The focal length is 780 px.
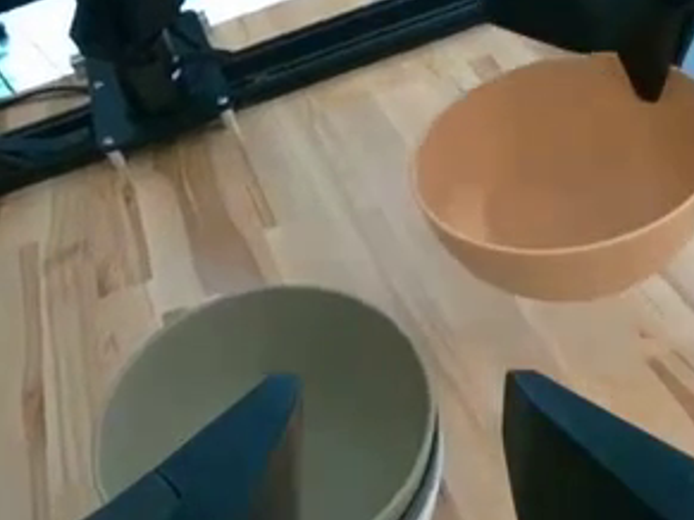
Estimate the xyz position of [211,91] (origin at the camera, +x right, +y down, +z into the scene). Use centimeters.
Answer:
(-12.4, -15.3, 70.5)

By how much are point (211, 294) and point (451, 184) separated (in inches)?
8.59

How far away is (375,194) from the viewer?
60.2 centimetres

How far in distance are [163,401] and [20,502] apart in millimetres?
175

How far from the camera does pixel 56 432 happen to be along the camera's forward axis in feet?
1.625

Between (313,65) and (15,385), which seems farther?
(313,65)

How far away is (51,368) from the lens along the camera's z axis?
53.6cm

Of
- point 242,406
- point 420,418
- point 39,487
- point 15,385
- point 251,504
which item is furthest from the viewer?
point 15,385

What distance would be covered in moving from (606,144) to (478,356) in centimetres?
14.7

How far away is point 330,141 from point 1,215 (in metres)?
0.299

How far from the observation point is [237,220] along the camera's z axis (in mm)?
612

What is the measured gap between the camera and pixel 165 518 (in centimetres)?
6.5

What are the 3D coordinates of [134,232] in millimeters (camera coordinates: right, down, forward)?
(-172, -22, 627)

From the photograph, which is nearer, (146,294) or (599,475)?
(599,475)

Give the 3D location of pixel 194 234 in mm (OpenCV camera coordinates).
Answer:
(-121, -20, 611)

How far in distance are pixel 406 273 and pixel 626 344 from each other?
0.152 metres

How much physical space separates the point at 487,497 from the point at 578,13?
0.245 m

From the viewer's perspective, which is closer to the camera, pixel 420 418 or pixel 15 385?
pixel 420 418

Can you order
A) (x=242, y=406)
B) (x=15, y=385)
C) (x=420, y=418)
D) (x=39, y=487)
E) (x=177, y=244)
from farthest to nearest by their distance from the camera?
(x=177, y=244)
(x=15, y=385)
(x=39, y=487)
(x=420, y=418)
(x=242, y=406)

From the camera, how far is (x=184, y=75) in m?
0.710

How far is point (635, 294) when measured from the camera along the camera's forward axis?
486 millimetres

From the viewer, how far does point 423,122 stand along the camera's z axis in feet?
2.153

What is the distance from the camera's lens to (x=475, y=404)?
45.1cm
